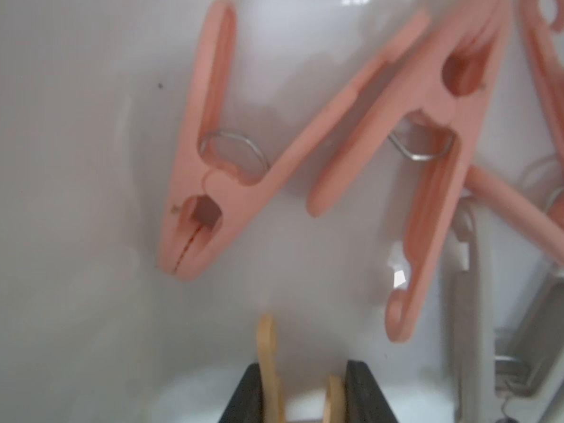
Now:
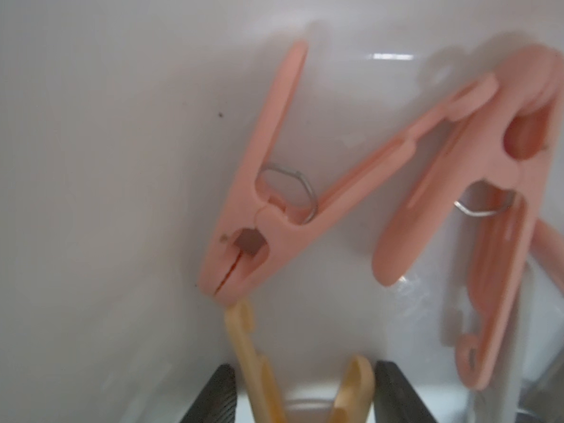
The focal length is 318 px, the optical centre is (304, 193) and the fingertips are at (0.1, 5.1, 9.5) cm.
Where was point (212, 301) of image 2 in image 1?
[176, 281]
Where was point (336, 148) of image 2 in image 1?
[290, 111]
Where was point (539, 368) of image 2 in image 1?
[518, 314]
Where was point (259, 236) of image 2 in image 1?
[211, 203]
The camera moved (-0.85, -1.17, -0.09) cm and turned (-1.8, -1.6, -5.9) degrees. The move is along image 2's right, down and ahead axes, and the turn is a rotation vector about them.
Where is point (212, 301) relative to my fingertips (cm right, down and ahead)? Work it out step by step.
Match in image 1: (176, 281)
Lens distortion: small
With the camera's turn undone = (176, 281) rotated by (1.8, 1.6, 5.9) degrees = (179, 257)
Shift in y = 257 - 301 = -44 px
Pixels from centre = 257 - 193 = 64 px
Depth = (focal length × move down - pixels from centre × move ahead) / shift = (318 × (-1.17) - 64 × (-0.09)) / (-44) = (-372.06 - (-5.76)) / (-44) = -366.3 / (-44) = 8.3 cm
Right of the camera ≈ -2.4 cm
Down from the camera ≈ 2.6 cm
From the fingertips = (right, down, depth) - fingertips = (-2.4, 2.6, 8.3) - (0.1, 5.1, 9.5) = (-2.5, -2.5, -1.2) cm
Is that point where the fingertips would close? no
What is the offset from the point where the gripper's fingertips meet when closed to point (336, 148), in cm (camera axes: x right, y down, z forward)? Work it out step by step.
Match in image 1: (290, 111)
Lens distortion: small
With the camera's turn undone = (290, 111) rotated by (1.8, 1.6, 5.9) degrees = (308, 100)
Shift in y = 100 - 148 = -48 px
Pixels from centre = 100 - 193 = -93 px
Depth = (focal length × move down - pixels from centre × move ahead) / shift = (318 × (-1.17) - (-93) × (-0.09)) / (-48) = (-372.06 - 8.37) / (-48) = -380.43 / (-48) = 7.9 cm
Right of the camera = (x - centre x) × depth / focal length = (336 - 304) × 7.9 / 318 = 0.8 cm
Down from the camera = (y - centre y) × depth / focal length = (148 - 193) × 7.9 / 318 = -1.1 cm
From the fingertips = (right, down, depth) - fingertips = (0.8, -1.1, 7.9) - (0.1, 5.1, 9.5) = (0.7, -6.2, -1.6) cm
Is that point where the fingertips would close? no
